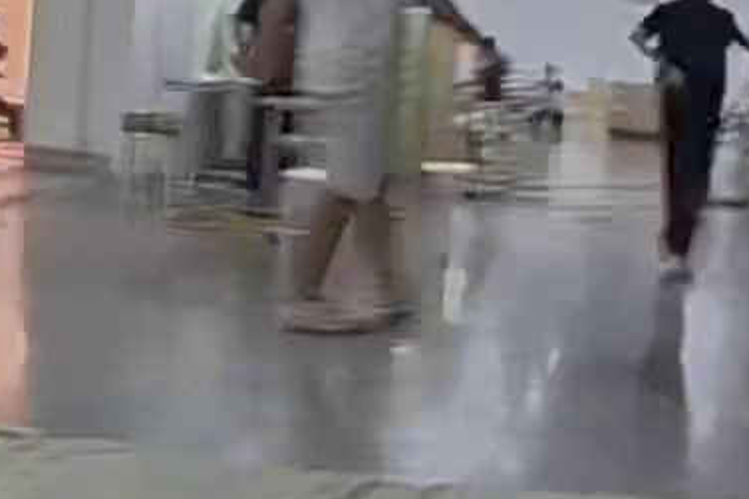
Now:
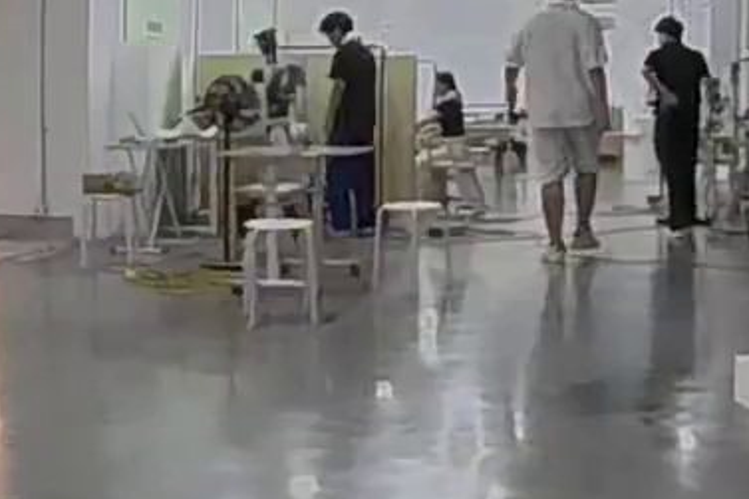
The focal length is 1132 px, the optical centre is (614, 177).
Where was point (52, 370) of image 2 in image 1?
[80, 304]
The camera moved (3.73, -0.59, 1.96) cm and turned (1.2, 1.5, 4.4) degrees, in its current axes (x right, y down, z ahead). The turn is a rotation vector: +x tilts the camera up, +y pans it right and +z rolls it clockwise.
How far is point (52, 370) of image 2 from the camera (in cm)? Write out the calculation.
Match in image 1: (80, 304)
Lens distortion: too large to triangulate
Estimated depth ≈ 396.9 cm
